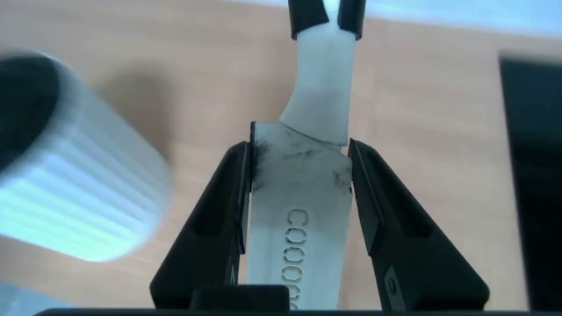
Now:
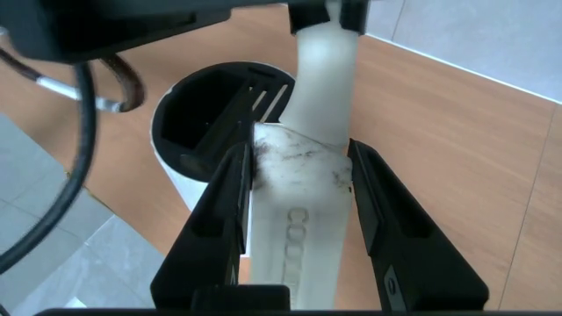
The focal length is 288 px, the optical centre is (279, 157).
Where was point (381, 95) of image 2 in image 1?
[221, 52]
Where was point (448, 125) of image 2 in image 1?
[289, 63]
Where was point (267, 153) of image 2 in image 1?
moved
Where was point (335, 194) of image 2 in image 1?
moved
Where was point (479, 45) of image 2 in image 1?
out of view
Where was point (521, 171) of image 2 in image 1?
[356, 86]
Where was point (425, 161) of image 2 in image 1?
[271, 105]
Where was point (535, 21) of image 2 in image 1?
out of view
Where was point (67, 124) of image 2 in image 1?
out of view
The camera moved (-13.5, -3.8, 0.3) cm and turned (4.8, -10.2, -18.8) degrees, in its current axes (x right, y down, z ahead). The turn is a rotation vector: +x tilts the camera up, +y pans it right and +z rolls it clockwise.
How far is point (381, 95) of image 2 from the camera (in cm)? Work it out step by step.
Match in image 1: (221, 52)
Lens distortion: small
With the camera's turn undone = (221, 52) rotated by (-4.8, 10.2, 18.8) degrees = (305, 75)
Parallax in x = 305 − 381 = -76 px
Pixels from centre = 305 − 279 = 26 px
Depth = (focal length × move right − pixels from centre × move ahead) ÷ parallax = (288 × (-13.5) − 26 × 0.3) ÷ (-76) = (-3888 − 7.8) ÷ (-76) = -3895.8 ÷ (-76) = 51.3 cm
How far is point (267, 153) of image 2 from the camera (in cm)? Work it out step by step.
Match in image 1: it moved, so can't triangulate
Depth by eye ≈ 12.1 cm
